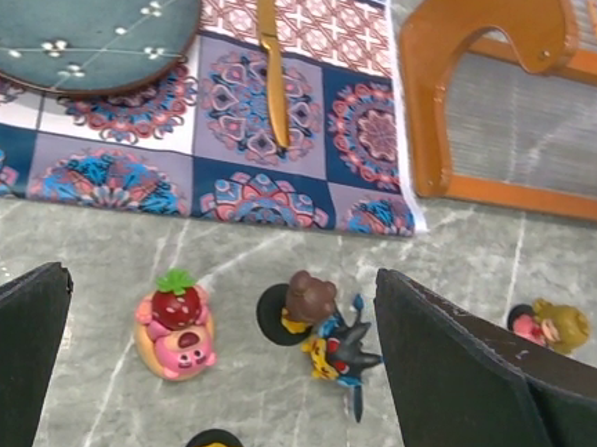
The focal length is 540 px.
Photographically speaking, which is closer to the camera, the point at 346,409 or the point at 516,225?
the point at 346,409

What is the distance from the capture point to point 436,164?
48.1 cm

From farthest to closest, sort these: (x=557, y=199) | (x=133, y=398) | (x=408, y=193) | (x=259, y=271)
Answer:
(x=557, y=199), (x=408, y=193), (x=259, y=271), (x=133, y=398)

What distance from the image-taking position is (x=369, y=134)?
0.50 metres

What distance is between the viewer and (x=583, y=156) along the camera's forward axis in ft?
2.01

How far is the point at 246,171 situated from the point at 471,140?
246mm

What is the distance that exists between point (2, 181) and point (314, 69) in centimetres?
28.4

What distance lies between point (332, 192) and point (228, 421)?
198mm

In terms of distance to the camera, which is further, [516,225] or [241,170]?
[516,225]

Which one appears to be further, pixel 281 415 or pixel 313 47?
pixel 313 47

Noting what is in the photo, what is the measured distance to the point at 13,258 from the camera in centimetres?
34.3

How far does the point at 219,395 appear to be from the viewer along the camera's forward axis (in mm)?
373

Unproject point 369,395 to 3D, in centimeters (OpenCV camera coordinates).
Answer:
(5.3, 13.1, 42.0)

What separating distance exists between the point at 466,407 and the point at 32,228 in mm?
337

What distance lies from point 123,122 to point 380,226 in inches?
8.74

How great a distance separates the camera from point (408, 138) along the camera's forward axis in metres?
0.52

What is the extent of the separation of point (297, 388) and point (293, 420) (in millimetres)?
22

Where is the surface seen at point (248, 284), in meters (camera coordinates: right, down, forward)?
(-0.038, 0.046, 0.407)

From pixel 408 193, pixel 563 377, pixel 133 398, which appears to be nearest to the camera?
pixel 563 377

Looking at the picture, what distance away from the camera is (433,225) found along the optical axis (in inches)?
19.63

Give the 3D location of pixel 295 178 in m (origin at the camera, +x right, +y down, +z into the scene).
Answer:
(-0.004, -0.037, 0.448)

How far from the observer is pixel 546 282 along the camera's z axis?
532 mm

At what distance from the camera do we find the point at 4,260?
34.0 centimetres
